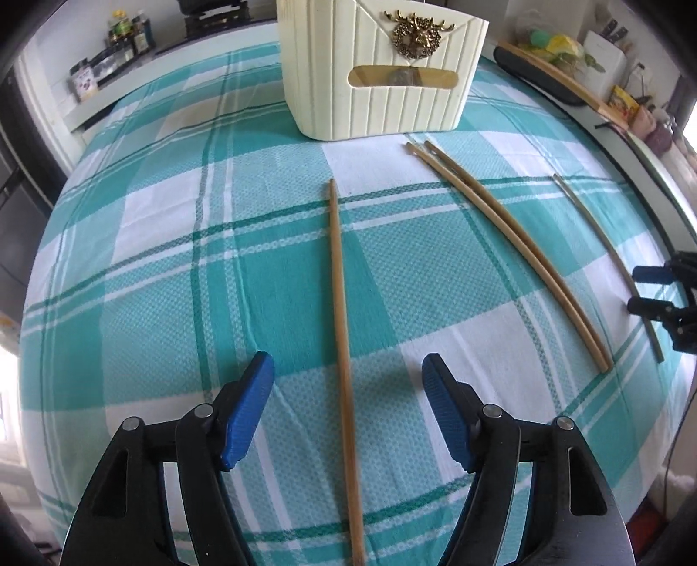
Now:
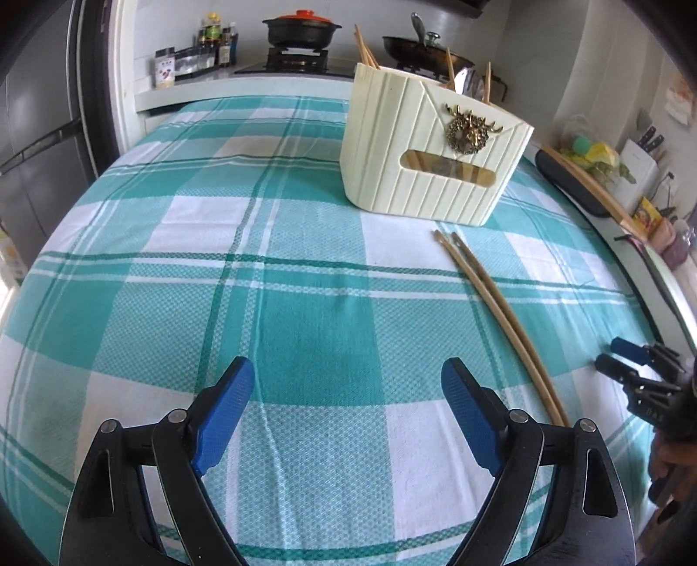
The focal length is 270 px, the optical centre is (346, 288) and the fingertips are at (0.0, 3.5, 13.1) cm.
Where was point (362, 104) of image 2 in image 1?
[287, 34]
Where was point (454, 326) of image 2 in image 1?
[451, 240]
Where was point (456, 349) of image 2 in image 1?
[459, 265]
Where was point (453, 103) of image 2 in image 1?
[392, 9]
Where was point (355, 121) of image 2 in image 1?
[289, 53]
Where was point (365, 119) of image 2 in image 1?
[298, 48]
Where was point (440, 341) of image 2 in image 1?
[440, 260]
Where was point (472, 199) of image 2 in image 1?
[437, 103]
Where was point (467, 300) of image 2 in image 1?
[458, 209]
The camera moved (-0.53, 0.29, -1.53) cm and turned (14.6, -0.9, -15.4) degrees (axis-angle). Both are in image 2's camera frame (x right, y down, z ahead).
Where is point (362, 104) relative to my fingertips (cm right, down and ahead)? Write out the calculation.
Match in image 1: (287, 34)
Lens distortion: too large to triangulate
Depth by eye ≈ 18.5 cm
Right of the camera ≈ 1.3 cm
Down from the camera ≈ -15.2 cm
From the fingertips = (right, down, depth) - fingertips = (1.3, -15.2, 18.5) - (0.0, 3.5, 13.1) = (1.3, -18.7, 5.4) cm
Between the fingers? no
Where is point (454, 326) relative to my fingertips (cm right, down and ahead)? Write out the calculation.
Match in image 1: (451, 240)
Lens distortion: too large to triangulate
Depth by eye ≈ 17.0 cm
Right of the camera ≈ 7.3 cm
Down from the camera ≈ 2.6 cm
From the fingertips = (right, down, depth) - fingertips = (7.3, 2.6, 17.0) - (0.0, 3.5, 13.1) = (7.3, -0.9, 3.9) cm
Between the fingers? no
